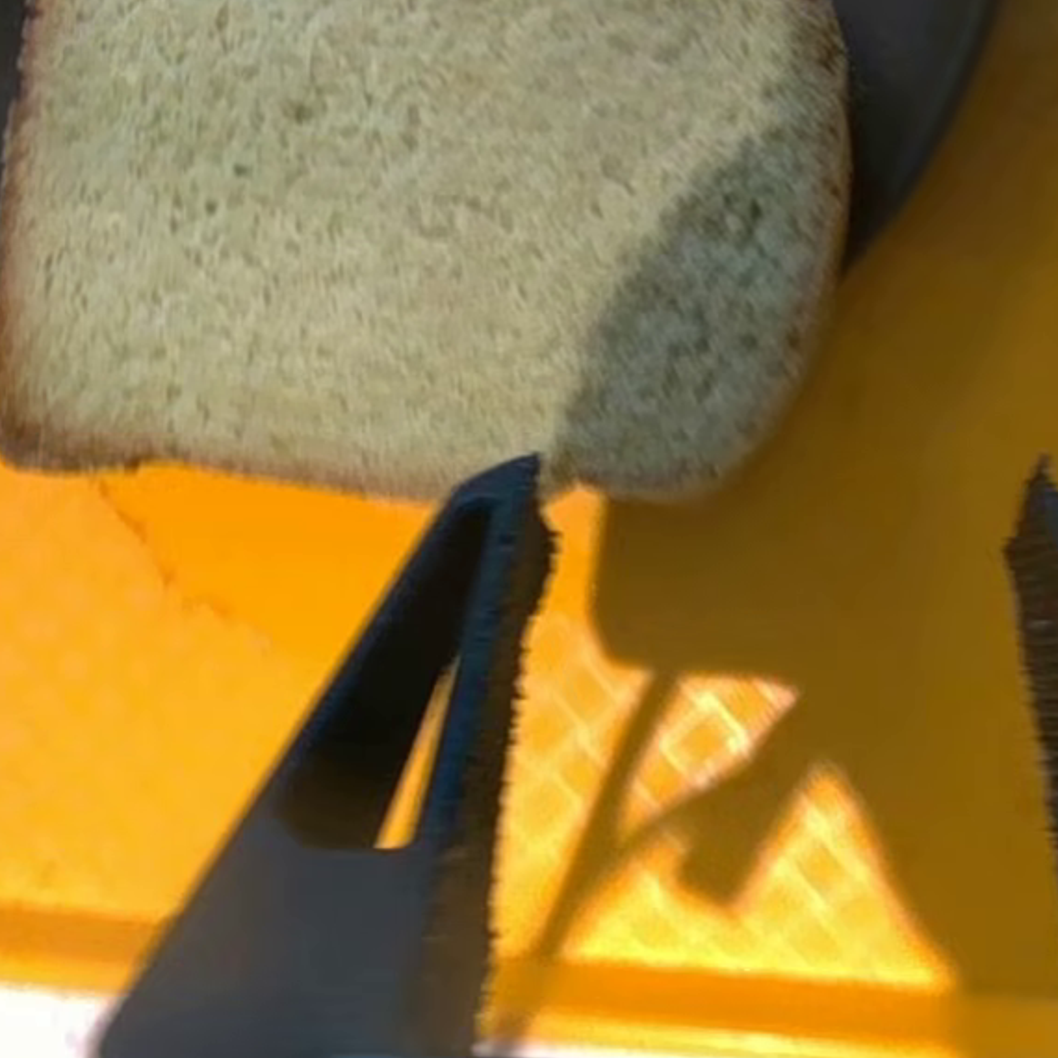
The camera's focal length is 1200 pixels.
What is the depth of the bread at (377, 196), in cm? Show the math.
Physical size ≈ 13.7 cm
Edge pixels: (1, 193), (846, 200)
Apparent size = √((846 − 1)² + (200 − 193)²) = 845 px
Distance = focal length × physical size / apparent size = 1200 × 13.7 / 845 = 19.5 cm
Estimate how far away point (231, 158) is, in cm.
19.0
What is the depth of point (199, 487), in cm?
23.2
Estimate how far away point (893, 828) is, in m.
0.22
